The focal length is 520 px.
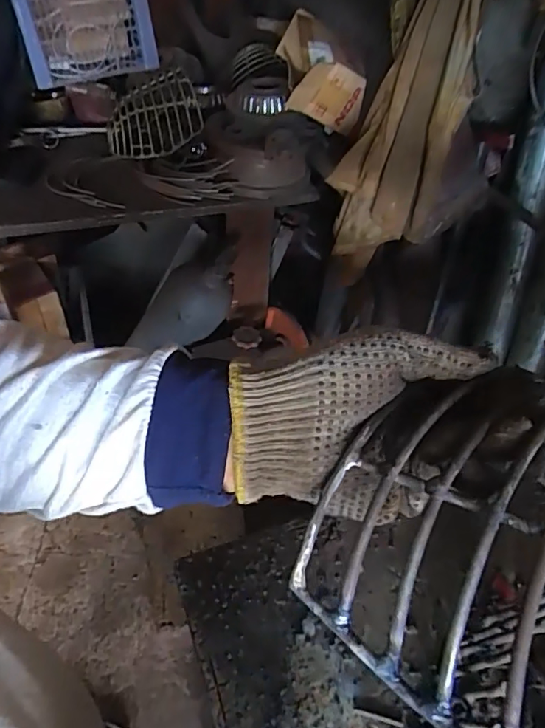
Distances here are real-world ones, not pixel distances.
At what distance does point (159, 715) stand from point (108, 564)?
0.334 metres

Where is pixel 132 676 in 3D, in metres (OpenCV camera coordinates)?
(-0.292, 0.647, 1.119)

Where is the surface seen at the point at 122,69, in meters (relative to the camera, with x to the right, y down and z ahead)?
(-0.353, -0.691, 1.167)

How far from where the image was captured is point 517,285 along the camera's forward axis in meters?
1.065

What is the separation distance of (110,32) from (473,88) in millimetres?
864

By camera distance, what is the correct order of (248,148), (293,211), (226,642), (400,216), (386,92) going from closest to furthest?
(226,642) < (386,92) < (400,216) < (248,148) < (293,211)

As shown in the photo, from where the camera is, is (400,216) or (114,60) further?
(114,60)

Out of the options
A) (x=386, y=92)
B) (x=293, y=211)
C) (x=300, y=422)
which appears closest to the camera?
(x=300, y=422)

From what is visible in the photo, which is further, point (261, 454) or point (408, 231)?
point (408, 231)

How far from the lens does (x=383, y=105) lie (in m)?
0.756

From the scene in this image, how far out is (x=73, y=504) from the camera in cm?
27.5

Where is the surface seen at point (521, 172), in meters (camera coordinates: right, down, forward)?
(0.478, -0.367, 0.969)

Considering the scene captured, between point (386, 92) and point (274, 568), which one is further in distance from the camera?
point (386, 92)

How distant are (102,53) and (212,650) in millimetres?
1249

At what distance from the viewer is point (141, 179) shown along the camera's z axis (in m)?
0.991

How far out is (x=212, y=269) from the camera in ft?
3.579

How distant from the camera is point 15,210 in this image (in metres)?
0.879

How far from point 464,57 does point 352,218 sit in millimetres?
290

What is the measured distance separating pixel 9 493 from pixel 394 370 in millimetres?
209

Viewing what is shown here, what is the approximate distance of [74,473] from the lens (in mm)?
264

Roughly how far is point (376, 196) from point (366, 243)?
96mm

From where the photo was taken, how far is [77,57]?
1125 mm

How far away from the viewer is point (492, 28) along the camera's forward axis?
1058mm
